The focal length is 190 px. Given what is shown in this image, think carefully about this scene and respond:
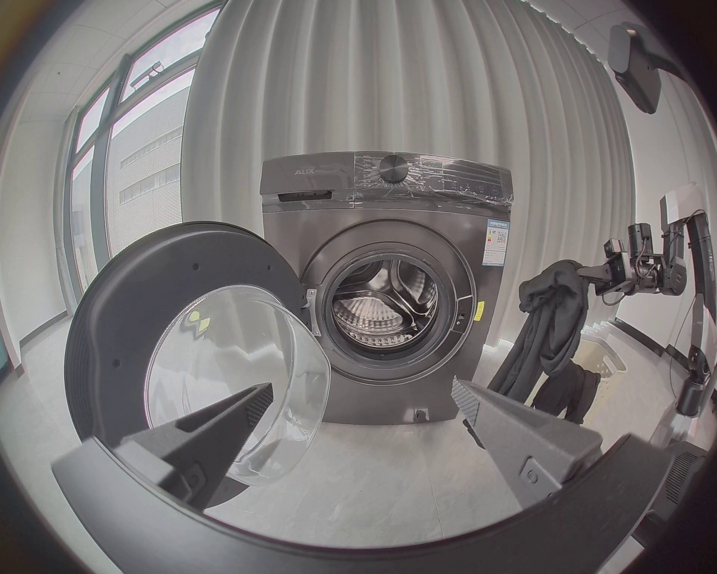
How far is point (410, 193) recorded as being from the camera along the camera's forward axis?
1.209 ft

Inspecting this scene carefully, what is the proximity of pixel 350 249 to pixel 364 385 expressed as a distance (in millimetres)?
401

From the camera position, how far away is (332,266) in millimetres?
444

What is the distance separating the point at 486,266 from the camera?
0.416 metres

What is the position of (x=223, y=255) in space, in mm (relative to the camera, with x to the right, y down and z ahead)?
(-170, -41, 215)

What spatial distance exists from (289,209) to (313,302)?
225mm

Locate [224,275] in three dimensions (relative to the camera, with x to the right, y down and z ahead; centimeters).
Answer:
(-17.1, -1.5, 21.8)

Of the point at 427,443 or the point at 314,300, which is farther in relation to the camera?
the point at 427,443

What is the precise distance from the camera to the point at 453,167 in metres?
0.352

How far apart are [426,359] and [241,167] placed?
105.4cm

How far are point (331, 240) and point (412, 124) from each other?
28.32 inches

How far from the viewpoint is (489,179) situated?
13.77 inches

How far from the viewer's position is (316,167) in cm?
36.5

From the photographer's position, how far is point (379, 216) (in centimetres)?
39.5

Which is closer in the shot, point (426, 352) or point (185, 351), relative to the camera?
point (185, 351)

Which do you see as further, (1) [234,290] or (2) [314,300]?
(2) [314,300]

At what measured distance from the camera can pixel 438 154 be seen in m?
0.711

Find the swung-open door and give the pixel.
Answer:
(148, 313)
